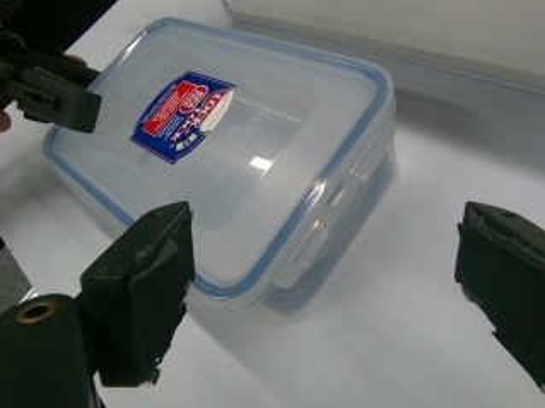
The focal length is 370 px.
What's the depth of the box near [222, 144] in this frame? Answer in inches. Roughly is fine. Estimated at 7 inches.
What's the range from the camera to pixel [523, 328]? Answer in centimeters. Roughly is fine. 7 centimeters, roughly.
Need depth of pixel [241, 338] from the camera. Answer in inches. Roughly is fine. 8 inches or so.
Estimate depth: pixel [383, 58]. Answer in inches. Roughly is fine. About 10 inches.
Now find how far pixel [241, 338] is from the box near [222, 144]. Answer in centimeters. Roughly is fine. Roughly 11 centimeters.
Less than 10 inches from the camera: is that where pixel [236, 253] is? yes
